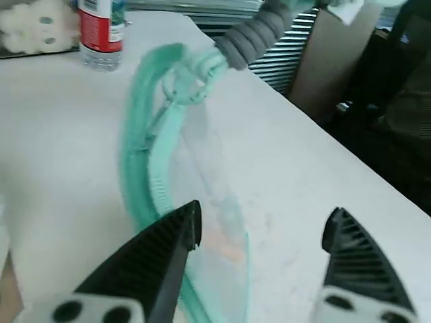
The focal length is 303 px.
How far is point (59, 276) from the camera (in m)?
0.254
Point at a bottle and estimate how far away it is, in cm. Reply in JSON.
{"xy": [101, 30], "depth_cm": 42.1}
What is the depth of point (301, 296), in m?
0.309
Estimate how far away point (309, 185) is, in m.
0.436
